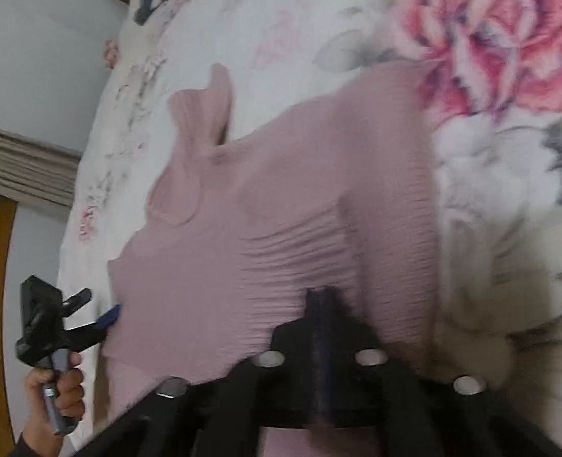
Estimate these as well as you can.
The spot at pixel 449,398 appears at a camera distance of 2.6 inches.
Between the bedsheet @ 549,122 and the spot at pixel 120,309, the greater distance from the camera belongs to the spot at pixel 120,309.
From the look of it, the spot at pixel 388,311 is 4.3 inches from the camera.
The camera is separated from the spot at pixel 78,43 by 57.2 inches.
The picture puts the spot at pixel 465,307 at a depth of 3.5 inches.
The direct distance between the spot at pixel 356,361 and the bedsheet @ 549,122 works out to 3.8 inches.
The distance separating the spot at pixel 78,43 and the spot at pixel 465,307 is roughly 90.1 inches.
